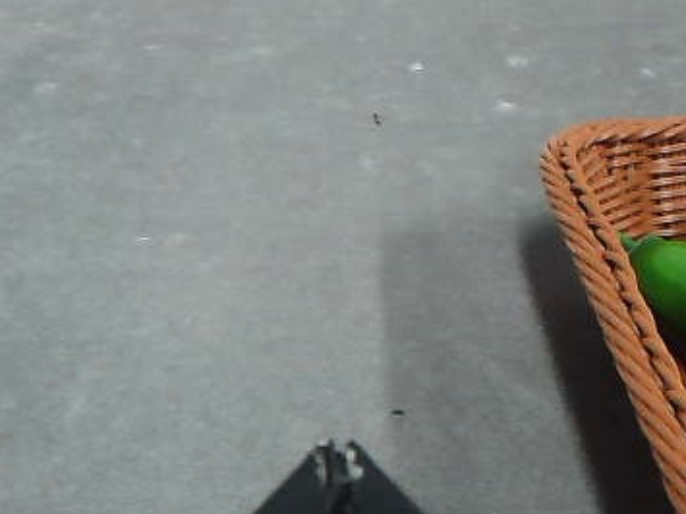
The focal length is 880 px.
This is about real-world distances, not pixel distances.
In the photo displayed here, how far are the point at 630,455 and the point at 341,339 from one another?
11.3 cm

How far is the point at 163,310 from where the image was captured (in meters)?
0.35

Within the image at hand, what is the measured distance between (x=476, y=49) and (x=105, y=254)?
0.31 meters

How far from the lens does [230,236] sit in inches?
15.77

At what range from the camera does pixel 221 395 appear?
31.1 cm

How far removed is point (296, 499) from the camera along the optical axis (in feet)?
0.35

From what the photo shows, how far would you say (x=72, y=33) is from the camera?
64.4cm

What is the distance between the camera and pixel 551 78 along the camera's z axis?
0.55 m

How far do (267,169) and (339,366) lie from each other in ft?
0.54

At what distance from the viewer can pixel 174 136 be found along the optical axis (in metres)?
0.49

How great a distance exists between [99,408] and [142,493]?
46 millimetres

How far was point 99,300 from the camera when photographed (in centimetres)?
36.1

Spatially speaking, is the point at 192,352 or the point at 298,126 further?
the point at 298,126

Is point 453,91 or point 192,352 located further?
point 453,91

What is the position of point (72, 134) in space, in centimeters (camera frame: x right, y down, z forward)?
(-15.2, -6.9, 49.7)

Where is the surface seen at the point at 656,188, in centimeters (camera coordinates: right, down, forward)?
(12.2, -2.7, 34.6)

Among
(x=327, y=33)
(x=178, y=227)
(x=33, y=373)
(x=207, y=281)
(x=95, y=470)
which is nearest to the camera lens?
(x=95, y=470)

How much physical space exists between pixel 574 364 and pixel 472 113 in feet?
0.73

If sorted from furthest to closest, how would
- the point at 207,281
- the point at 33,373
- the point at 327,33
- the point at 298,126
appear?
1. the point at 327,33
2. the point at 298,126
3. the point at 207,281
4. the point at 33,373

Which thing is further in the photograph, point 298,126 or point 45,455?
point 298,126

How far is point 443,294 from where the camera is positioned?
14.17 inches

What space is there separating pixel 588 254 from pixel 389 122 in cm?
24.1

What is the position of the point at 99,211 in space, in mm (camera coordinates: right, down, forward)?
(-117, -22, 424)
